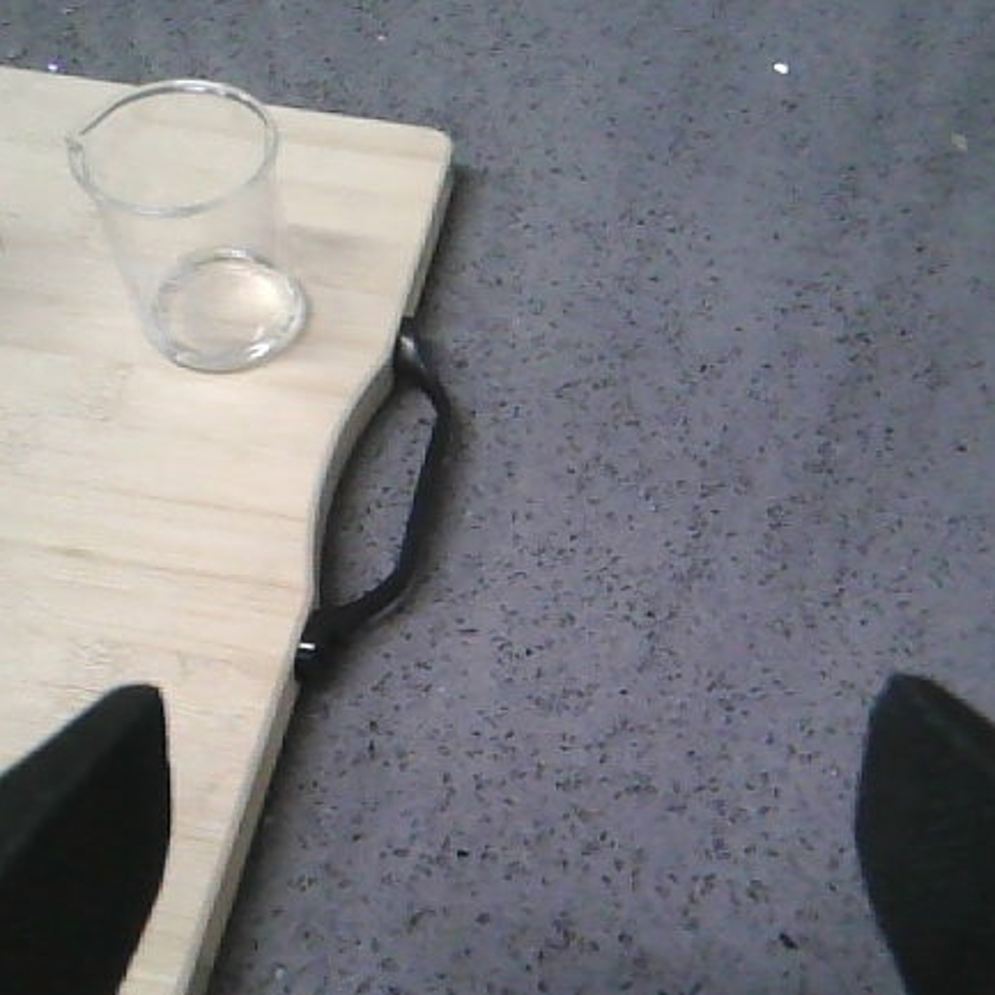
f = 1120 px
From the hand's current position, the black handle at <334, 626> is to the left.
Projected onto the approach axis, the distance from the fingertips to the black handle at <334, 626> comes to 13.8 cm.
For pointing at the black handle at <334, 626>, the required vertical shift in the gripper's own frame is down.
